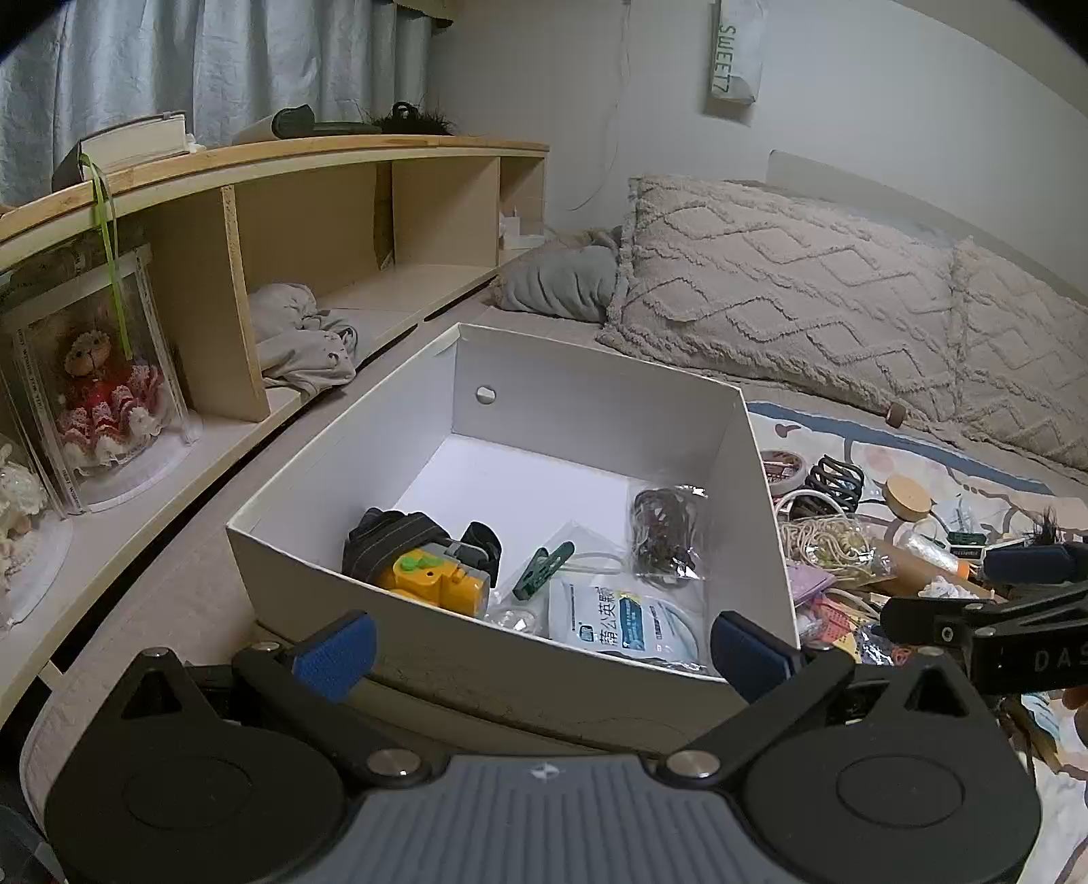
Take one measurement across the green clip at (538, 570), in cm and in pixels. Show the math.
Real size ≈ 5.2 cm
Edge pixels: (514, 596), (565, 541)
Apparent size = √((565 − 514)² + (596 − 541)²) = 75 px
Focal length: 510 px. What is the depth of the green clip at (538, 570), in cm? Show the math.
Distance from the camera = focal length × real size ÷ apparent size = 510 × 5.2 ÷ 75 = 35.4 cm
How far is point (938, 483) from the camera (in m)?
0.511
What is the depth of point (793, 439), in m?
0.549
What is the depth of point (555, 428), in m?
0.473
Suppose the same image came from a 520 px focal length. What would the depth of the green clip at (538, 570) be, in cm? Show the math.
Distance from the camera = focal length × real size ÷ apparent size = 520 × 5.2 ÷ 75 = 36.1 cm
